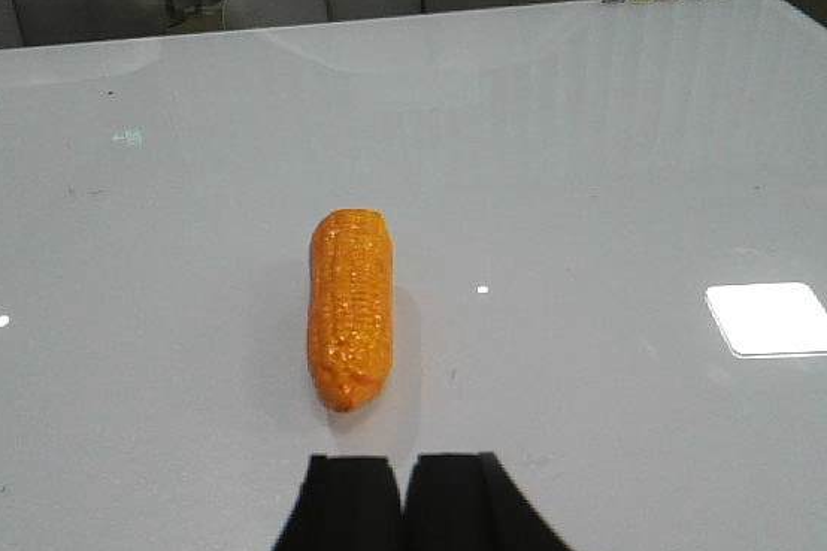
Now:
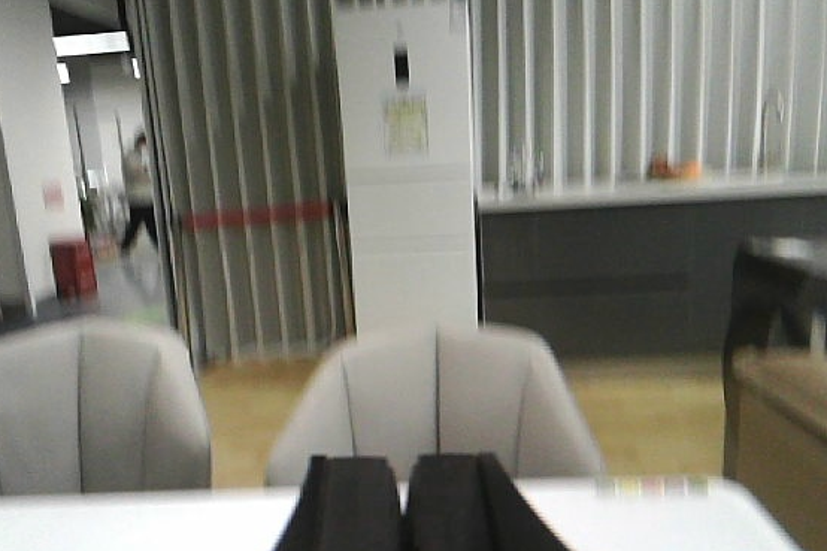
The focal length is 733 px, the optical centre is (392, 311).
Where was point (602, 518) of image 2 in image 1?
[608, 18]
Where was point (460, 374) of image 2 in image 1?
out of view
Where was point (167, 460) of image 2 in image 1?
[117, 24]
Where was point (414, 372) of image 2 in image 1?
out of view
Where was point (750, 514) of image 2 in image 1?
[777, 3]
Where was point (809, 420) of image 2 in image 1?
out of view
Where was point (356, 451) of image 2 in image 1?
out of view
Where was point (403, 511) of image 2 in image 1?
on the gripper
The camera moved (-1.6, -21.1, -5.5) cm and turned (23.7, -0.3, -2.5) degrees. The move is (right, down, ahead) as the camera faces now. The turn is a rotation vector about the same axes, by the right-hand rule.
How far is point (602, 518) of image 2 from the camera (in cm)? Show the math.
Match in image 1: (608, 18)
Lens distortion: small
With the camera's turn undone = (608, 18) rotated by (-23.7, 0.3, 2.5) degrees = (603, 344)
Parallax in y = 344 − 518 = -174 px
Pixels from centre = 344 − 311 = 33 px
Depth = (focal length × move down − pixels from centre × move ahead) ÷ parallax = (733 × (-21.1) − 33 × (-5.5)) ÷ (-174) = (-15466.3 − (-181.5)) ÷ (-174) = -15284.8 ÷ (-174) = 87.8 cm
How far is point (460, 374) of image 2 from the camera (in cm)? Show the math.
Match in image 1: out of view, so can't triangulate
Depth by eye ≈ 115.9 cm
